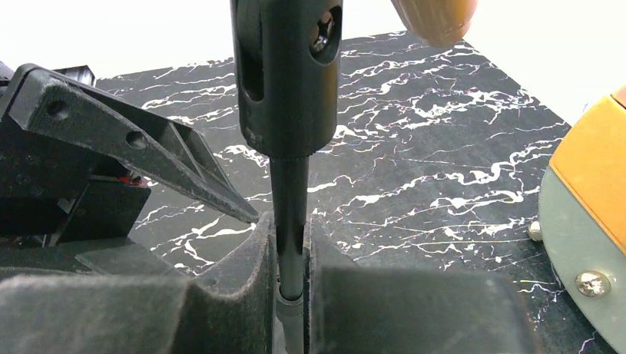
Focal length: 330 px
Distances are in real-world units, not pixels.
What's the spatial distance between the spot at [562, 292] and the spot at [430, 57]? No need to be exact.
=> 18 in
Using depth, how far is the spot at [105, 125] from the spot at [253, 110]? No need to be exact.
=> 4 in
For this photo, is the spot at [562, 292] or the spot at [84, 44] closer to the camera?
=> The spot at [562, 292]
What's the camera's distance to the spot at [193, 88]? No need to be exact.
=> 22 in
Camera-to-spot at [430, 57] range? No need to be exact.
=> 25 in
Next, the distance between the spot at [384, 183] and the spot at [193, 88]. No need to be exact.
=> 14 in
